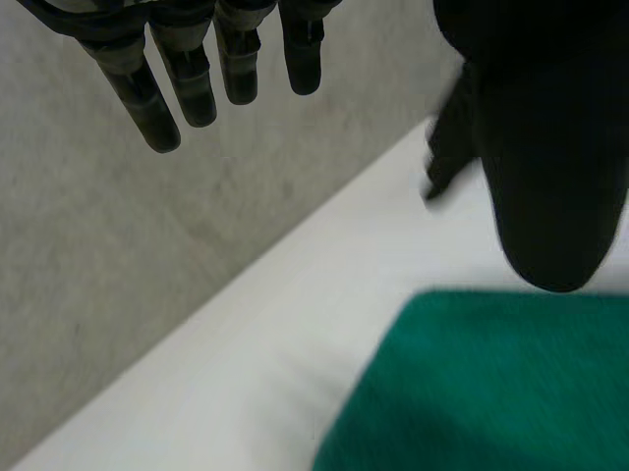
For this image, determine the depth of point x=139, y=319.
62 centimeters
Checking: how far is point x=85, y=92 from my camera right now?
57 centimeters
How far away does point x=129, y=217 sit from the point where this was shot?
61 centimeters
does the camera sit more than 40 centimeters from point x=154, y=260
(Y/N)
Y
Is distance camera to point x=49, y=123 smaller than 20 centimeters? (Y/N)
N
